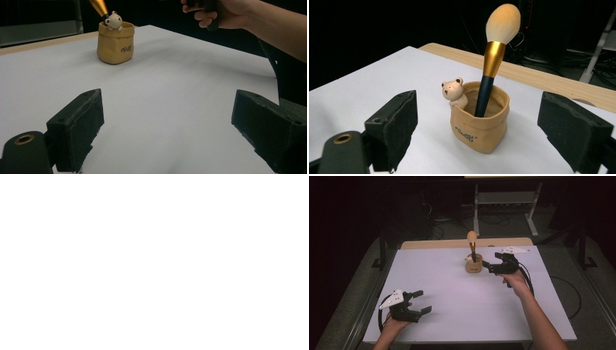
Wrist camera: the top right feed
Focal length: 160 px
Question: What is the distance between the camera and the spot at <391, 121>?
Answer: About 64 mm from the camera.

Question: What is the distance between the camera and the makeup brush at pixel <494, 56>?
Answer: About 194 mm from the camera.

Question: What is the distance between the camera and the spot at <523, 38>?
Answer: About 1568 mm from the camera.

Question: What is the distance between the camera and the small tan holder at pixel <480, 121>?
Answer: About 182 mm from the camera.

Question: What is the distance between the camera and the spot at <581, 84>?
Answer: About 347 mm from the camera.

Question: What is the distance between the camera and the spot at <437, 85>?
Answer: About 374 mm from the camera.

